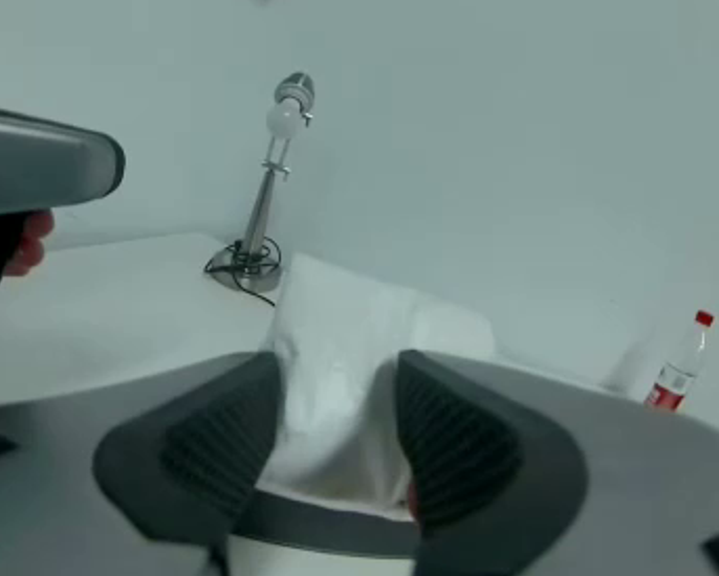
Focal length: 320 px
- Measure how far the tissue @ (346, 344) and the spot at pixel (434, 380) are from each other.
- 3.8 centimetres.
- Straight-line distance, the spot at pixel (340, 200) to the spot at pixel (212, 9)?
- 57.1 centimetres.
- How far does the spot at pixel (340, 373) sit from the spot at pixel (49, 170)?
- 12.4 centimetres.
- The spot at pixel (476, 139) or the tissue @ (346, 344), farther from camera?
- The spot at pixel (476, 139).
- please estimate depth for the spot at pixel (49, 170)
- 6.8 centimetres.
